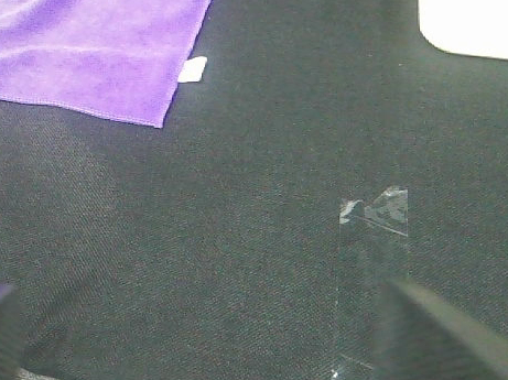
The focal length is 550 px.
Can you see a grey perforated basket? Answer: no
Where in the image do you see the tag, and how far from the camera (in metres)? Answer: <194, 68>, 0.44 m
